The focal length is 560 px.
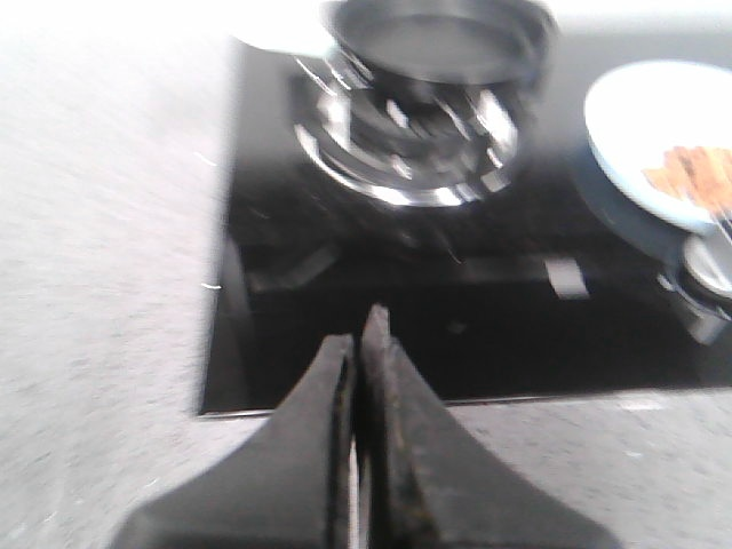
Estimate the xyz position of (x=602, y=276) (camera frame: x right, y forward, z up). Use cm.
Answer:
(15.1, 36.3, -1.7)

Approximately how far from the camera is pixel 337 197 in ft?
1.353

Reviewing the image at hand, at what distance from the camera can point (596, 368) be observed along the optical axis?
12.40 inches

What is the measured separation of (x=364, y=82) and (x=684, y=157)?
25.6cm

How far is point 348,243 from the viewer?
0.380 metres

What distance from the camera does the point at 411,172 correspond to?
1.339 ft

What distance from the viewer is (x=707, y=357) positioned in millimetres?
321

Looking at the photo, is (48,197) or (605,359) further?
(48,197)

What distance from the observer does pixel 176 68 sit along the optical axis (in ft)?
1.774

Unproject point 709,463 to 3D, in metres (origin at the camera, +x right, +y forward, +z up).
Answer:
(0.171, 0.281, -0.107)

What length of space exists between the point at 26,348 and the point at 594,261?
350 mm

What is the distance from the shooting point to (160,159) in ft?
1.454

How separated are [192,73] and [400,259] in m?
0.303

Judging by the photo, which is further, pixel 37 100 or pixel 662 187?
pixel 37 100

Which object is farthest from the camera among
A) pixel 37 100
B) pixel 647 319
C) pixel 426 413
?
pixel 37 100

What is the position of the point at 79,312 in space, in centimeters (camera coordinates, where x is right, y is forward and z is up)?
(-17.3, 33.9, -3.8)

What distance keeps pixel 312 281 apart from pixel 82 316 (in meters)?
0.138

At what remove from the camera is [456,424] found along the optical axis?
0.267 feet

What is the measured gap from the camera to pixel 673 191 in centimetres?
40.5

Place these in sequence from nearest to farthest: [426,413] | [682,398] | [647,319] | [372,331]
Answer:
[426,413], [372,331], [682,398], [647,319]

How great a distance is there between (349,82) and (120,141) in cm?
19.6

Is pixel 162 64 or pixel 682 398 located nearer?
pixel 682 398

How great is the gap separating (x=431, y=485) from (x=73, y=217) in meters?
0.399
